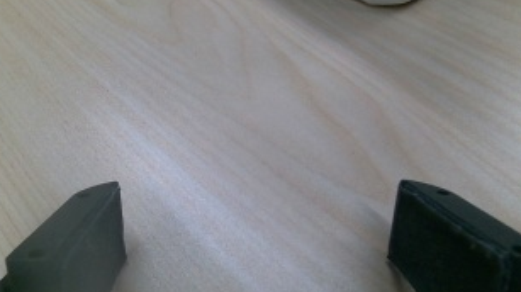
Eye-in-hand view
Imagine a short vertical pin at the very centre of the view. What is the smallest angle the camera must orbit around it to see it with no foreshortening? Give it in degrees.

about 57 degrees

